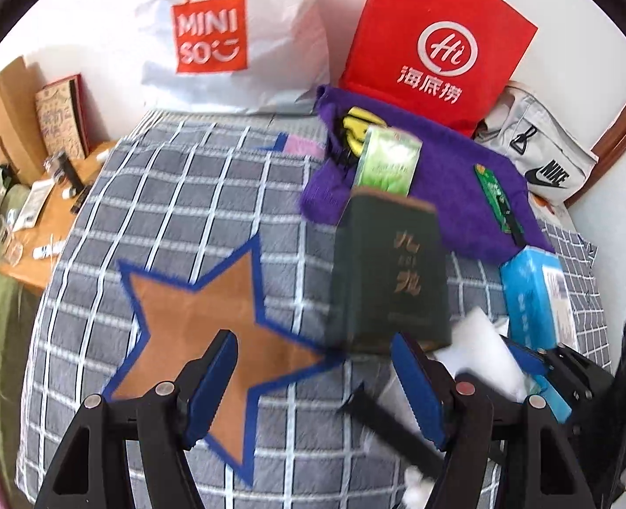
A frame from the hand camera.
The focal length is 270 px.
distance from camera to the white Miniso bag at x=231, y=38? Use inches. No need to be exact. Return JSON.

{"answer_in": 8}

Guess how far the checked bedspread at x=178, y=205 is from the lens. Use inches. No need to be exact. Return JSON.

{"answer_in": 9}

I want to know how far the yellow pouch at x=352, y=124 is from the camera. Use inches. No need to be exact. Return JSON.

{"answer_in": 12}

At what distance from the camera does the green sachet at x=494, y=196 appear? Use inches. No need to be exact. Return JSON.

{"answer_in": 13}

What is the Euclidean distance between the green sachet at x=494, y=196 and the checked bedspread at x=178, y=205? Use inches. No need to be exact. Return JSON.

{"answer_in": 17}

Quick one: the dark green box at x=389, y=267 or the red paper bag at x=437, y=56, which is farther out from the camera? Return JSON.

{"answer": "red paper bag"}

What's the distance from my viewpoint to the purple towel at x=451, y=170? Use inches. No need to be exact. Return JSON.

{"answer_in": 13}

